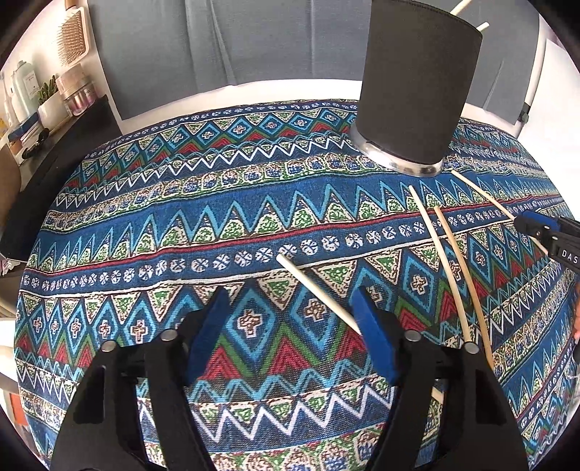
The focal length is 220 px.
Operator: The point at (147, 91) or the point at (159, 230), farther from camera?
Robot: point at (147, 91)
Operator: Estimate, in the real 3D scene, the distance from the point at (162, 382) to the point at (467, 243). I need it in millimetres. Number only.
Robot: 215
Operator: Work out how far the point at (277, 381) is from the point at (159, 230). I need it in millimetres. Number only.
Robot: 135
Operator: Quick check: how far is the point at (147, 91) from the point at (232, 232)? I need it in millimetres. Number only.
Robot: 372
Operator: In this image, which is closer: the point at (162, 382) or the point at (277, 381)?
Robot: point at (162, 382)
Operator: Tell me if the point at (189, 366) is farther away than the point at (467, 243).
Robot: No.
